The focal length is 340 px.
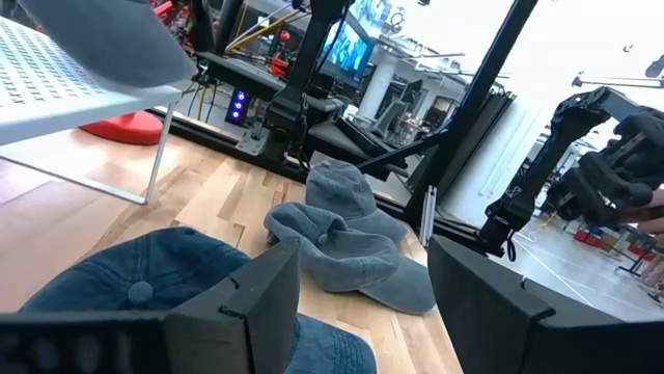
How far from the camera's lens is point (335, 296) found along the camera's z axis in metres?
0.460

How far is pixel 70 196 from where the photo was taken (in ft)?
1.332

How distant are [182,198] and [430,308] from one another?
0.414 metres

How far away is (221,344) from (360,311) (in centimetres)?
43.0

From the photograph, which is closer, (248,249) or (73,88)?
(73,88)

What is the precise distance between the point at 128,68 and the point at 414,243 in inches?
26.88

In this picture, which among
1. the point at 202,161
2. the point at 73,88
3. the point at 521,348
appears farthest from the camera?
the point at 202,161

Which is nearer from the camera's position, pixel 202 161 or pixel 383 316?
pixel 383 316

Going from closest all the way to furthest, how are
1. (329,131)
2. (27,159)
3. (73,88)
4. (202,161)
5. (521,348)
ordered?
1. (521,348)
2. (73,88)
3. (27,159)
4. (202,161)
5. (329,131)

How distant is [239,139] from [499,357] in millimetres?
840

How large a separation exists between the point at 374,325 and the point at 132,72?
0.393 m

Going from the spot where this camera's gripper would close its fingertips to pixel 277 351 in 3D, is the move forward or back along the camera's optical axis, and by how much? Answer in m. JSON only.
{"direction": "back", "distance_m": 0.028}

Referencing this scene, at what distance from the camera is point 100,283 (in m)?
0.254

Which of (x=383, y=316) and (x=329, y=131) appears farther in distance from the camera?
(x=329, y=131)

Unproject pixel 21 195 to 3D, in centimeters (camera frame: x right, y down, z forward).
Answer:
(-34.9, 0.5, 37.0)

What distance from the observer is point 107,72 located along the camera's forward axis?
11.56 inches

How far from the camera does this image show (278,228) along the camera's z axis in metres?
0.469

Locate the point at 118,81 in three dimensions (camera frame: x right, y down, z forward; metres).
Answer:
(-0.194, -0.098, 0.299)

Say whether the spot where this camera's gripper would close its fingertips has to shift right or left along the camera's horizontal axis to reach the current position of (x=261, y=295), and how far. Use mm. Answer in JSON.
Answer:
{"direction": "left", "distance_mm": 25}

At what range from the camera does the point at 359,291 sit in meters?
0.500

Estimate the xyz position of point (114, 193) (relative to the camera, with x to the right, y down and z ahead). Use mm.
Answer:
(-299, 4, 451)

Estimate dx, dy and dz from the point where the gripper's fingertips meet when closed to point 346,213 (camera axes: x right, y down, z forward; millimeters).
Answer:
(10, 22, 509)

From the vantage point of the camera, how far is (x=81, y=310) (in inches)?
9.20

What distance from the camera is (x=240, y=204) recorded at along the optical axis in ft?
1.942

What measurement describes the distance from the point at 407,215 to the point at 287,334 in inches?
35.67

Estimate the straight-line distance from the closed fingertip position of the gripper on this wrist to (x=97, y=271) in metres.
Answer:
0.252

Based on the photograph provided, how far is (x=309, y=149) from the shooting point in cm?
114.6
